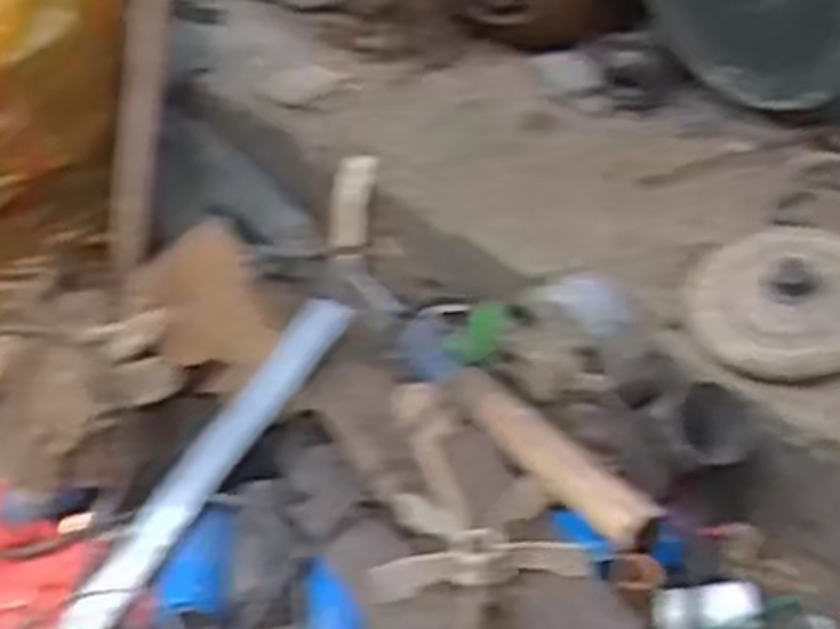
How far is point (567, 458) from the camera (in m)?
0.881
